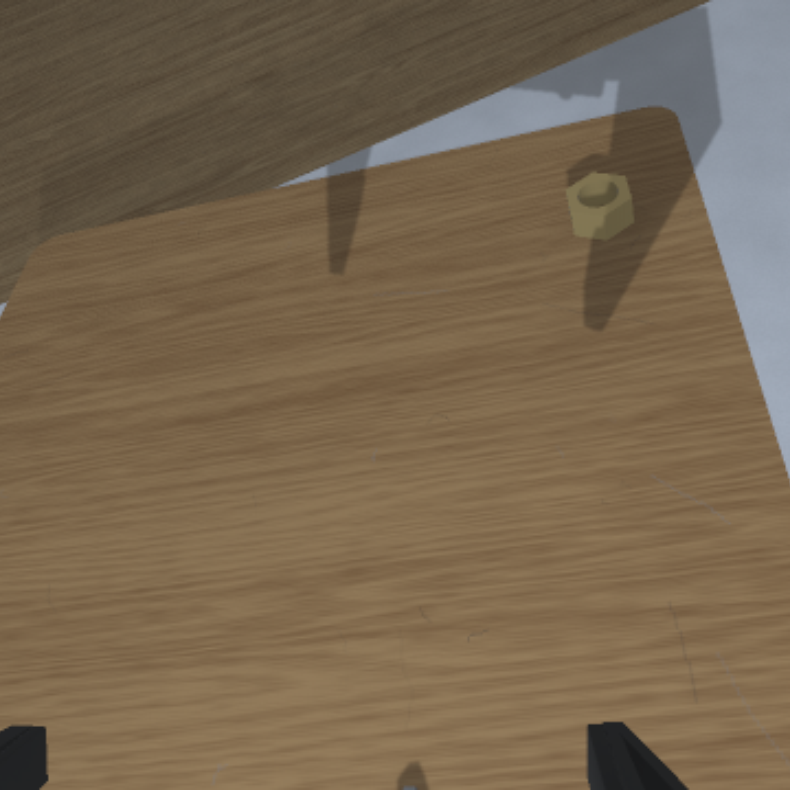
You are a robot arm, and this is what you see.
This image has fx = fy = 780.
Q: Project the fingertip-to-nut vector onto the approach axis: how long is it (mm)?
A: 158 millimetres.
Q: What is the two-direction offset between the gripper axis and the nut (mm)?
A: Right by 59 millimetres, then up by 103 millimetres.
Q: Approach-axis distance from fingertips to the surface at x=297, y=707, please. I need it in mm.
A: 76 millimetres.
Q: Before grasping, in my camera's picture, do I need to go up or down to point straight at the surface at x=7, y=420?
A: Up.
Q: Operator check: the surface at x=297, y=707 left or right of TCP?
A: Left.
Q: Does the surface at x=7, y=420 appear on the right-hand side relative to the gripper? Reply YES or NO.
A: NO.
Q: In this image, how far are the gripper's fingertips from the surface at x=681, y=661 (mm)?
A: 90 millimetres.
